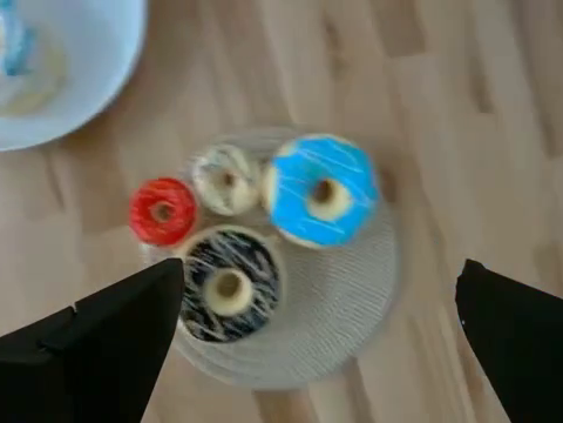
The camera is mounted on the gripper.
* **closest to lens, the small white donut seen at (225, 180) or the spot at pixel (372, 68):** The small white donut seen at (225, 180).
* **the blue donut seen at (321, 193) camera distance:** 26.4 cm.
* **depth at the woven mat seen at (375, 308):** 29.9 cm.
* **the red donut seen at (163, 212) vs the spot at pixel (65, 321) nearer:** The spot at pixel (65, 321).
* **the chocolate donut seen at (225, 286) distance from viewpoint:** 25.4 cm.
